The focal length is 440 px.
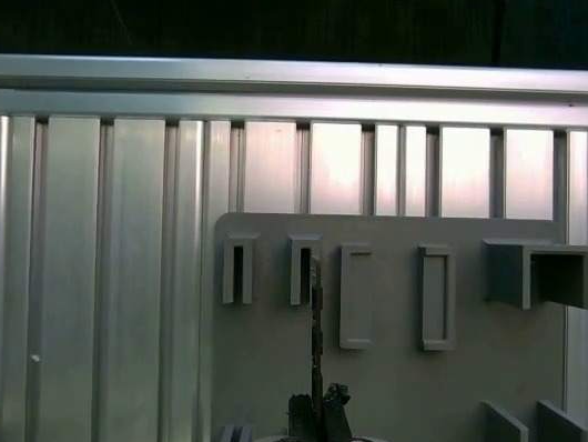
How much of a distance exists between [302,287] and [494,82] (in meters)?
0.17

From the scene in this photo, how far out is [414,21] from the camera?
1086mm

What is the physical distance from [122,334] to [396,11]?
107.1cm

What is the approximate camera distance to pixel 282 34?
106.9 cm

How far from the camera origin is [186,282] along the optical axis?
0.26 m

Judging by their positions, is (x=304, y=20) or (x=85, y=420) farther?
(x=304, y=20)

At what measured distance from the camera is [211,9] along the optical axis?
1064 millimetres

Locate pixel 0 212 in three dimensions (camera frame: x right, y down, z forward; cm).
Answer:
(-17.5, -0.5, 25.7)

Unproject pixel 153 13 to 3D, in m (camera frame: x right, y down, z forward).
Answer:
(-0.339, -0.500, 1.057)

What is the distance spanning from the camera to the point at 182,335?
258 mm

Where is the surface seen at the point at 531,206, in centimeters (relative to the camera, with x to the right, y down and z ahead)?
(14.5, -0.9, 26.9)

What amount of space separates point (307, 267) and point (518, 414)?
0.15 meters

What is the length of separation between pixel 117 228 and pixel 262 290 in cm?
9.4

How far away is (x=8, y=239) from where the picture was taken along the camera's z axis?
256mm

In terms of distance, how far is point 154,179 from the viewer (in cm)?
26.1

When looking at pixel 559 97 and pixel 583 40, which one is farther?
pixel 583 40

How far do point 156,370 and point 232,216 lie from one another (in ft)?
0.34

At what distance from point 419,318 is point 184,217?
14.9cm

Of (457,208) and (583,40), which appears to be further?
(583,40)

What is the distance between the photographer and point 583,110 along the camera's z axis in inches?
10.71

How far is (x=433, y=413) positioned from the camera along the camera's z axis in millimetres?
257
